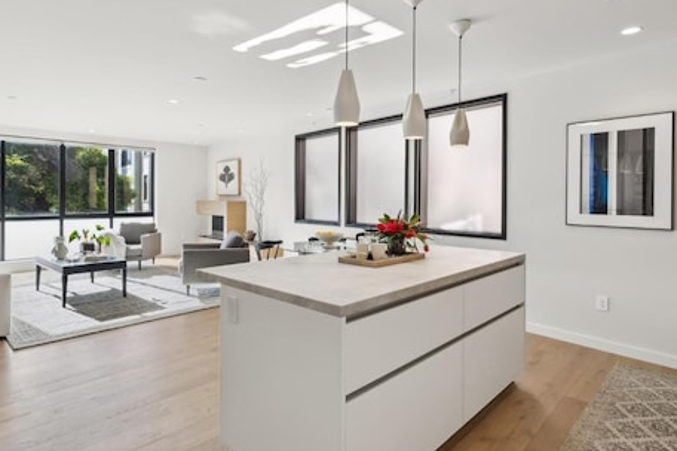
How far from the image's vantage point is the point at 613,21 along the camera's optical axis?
2942mm

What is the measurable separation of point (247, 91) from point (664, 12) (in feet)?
11.6

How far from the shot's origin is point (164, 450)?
2.20 meters

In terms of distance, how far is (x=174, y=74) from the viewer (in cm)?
393

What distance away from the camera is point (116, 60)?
11.4ft

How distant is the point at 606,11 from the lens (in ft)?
9.12

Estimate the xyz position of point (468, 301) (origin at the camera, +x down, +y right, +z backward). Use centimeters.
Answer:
(41, 70, -244)

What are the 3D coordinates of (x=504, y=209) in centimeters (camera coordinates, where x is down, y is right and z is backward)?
(-16, 161, -438)

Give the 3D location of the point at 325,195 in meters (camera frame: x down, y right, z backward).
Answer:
(-0.48, -0.22, -6.60)

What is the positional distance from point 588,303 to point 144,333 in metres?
4.00

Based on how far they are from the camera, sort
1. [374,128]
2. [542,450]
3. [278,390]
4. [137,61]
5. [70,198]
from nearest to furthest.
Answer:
[278,390] → [542,450] → [137,61] → [374,128] → [70,198]

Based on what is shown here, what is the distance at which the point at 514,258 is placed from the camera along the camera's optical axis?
2.98m

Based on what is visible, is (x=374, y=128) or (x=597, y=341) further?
(x=374, y=128)

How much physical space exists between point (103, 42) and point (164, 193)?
5.84 meters

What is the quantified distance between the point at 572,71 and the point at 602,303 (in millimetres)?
1998

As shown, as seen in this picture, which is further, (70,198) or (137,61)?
(70,198)

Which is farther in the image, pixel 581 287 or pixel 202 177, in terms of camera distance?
pixel 202 177

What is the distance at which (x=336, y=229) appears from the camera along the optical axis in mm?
6363

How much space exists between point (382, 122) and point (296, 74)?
73.3 inches

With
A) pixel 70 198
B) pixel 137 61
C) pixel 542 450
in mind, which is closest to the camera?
pixel 542 450

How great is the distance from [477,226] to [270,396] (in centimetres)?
343

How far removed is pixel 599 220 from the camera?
379 centimetres

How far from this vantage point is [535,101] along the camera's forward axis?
411 cm
